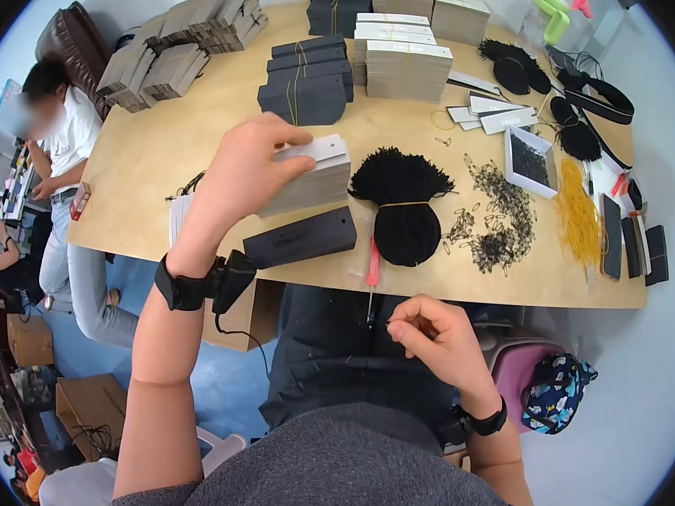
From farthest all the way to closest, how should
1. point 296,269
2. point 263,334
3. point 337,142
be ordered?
point 263,334, point 296,269, point 337,142

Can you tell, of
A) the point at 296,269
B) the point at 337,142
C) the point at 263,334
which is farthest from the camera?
the point at 263,334

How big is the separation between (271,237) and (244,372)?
3.066ft

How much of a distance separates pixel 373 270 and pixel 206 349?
3.380ft

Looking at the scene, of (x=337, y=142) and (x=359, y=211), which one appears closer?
(x=337, y=142)

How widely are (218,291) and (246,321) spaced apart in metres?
0.560

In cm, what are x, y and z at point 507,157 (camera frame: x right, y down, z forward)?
(27.3, -15.5, 33.0)

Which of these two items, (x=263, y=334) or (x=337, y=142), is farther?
(x=263, y=334)

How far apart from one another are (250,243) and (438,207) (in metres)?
0.249

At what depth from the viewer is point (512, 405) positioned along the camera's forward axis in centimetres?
48.5

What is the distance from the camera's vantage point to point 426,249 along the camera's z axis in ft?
0.966

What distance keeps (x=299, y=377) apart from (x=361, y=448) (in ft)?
0.777

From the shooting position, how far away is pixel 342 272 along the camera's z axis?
331 millimetres

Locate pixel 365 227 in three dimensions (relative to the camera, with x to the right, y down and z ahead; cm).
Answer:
(3.7, -3.4, 33.9)

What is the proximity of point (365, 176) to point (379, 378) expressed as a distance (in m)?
0.335

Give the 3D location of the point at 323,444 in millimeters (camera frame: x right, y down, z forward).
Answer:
(-14, 202, 219)

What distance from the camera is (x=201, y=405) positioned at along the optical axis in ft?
3.343

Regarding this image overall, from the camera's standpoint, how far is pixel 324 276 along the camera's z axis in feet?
1.093

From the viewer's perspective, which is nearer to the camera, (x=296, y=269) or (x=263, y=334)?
(x=296, y=269)

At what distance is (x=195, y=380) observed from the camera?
1028 mm

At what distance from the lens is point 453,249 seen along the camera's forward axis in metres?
0.323

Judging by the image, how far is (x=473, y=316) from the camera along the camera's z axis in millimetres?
977

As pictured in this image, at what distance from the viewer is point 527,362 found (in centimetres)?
50.7
